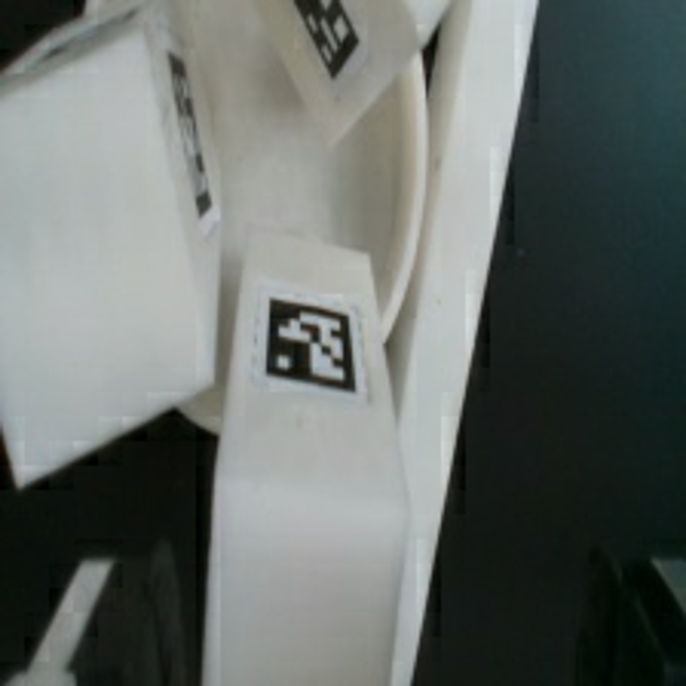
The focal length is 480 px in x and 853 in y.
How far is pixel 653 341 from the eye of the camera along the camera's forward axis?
200 mm

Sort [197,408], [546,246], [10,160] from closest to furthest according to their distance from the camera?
1. [10,160]
2. [197,408]
3. [546,246]

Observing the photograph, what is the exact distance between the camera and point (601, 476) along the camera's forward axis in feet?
0.668

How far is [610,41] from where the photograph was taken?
182 millimetres

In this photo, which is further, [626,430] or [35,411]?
[626,430]

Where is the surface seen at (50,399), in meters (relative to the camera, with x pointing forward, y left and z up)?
(0.081, 0.050, -0.006)

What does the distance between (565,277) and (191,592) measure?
6.29 inches

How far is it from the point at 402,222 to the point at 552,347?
77 millimetres

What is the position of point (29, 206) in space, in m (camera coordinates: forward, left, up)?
(0.078, 0.051, 0.012)

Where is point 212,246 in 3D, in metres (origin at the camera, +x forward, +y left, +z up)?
(0.110, 0.031, 0.012)

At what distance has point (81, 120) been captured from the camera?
77mm

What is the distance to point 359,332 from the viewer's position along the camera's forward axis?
117mm

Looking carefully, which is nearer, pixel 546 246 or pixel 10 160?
pixel 10 160

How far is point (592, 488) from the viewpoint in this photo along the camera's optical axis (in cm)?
20.4

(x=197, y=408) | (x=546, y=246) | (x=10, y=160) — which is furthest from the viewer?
(x=546, y=246)

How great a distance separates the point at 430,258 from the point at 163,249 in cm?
9.0

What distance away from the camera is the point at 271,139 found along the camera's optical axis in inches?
6.38

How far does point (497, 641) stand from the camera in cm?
20.6

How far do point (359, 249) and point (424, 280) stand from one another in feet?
0.089

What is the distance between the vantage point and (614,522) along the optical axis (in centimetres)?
20.7

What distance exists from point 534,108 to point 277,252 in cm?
10.7

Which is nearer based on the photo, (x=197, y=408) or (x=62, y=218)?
(x=62, y=218)

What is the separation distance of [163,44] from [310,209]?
7.6cm
